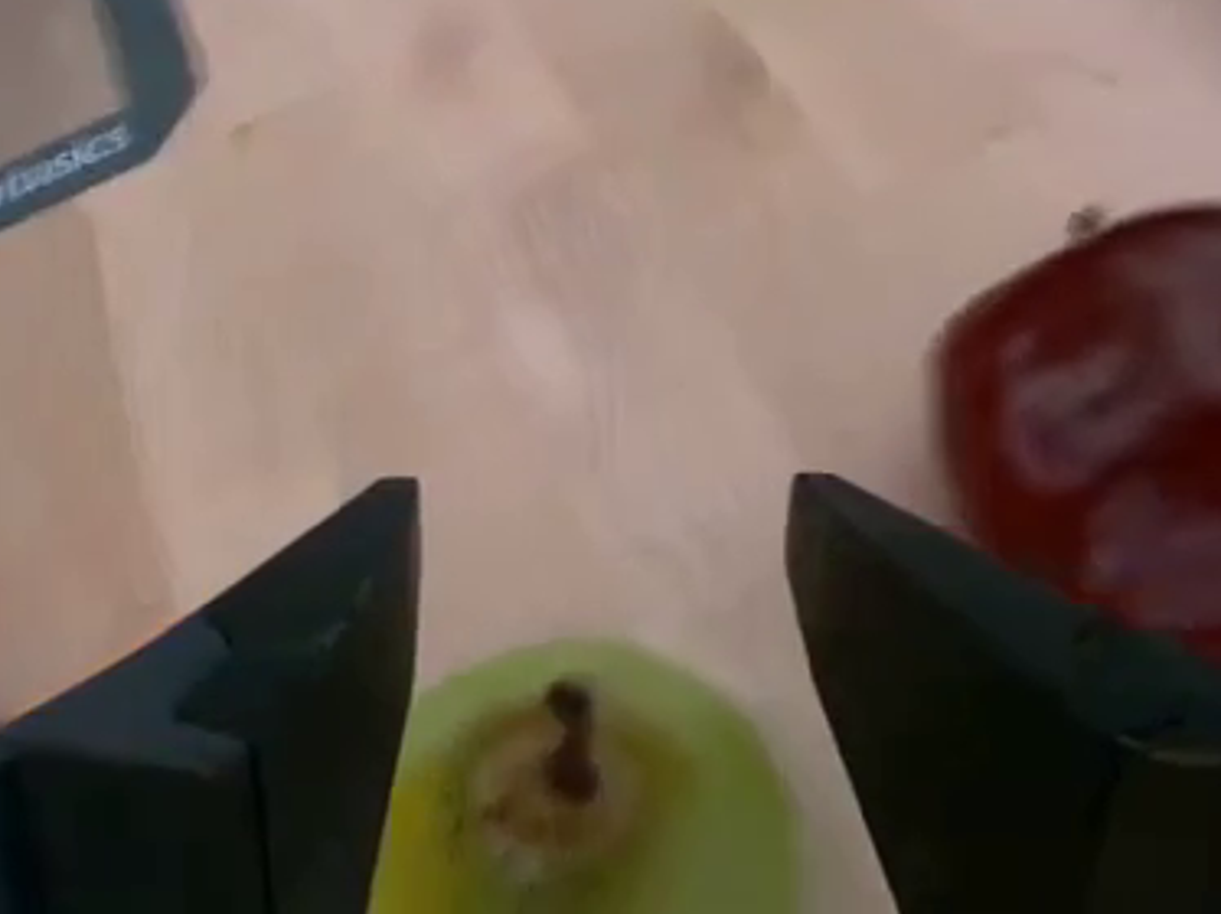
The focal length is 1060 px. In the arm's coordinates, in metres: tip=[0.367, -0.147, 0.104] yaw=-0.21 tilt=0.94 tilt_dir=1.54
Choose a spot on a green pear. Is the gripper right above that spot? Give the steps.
Green pear: at (576, 785)
Going straight down, the gripper lands at: (694, 731)
Gap right in the image ≈ -0.022 m
Gap up in the image ≈ -0.010 m
Image right, in the arm's axes = (cos(yaw), sin(yaw)) = (cos(-0.21), sin(-0.21)) = (0.978, -0.208)
Image up, in the arm's axes = (-sin(yaw), cos(yaw)) = (0.208, 0.978)
Move = gap right × image right + gap up × image up = -0.022 × (0.978, -0.208) + (-0.010) × (0.208, 0.978) = (-0.024, -0.005) m
New position = tip + move = (0.367, -0.147) + (-0.024, -0.005) = (0.343, -0.152) m
Distance to move = √((-0.024)² + (-0.005)²) = 0.025 m
Lined up (within 0.02 m)? 0.025 ≥ 0.02, so no
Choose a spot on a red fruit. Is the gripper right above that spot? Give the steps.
Red fruit: at (1203, 461)
Going straight down, the gripper lands at: (694, 731)
Gap right in the image ≈ 0.075 m
Gap up in the image ≈ 0.017 m
Image right, in the arm's axes = (cos(yaw), sin(yaw)) = (cos(-0.21), sin(-0.21)) = (0.978, -0.208)
Image up, in the arm's axes = (-sin(yaw), cos(yaw)) = (0.208, 0.978)
Move = gap right × image right + gap up × image up = 0.075 × (0.978, -0.208) + 0.017 × (0.208, 0.978) = (0.077, 0.001) m
New position = tip + move = (0.367, -0.147) + (0.077, 0.001) = (0.444, -0.146) m
Distance to move = √(0.077² + 0.001²) = 0.077 m
Lined up (within 0.02 m)? 0.077 ≥ 0.02, so no
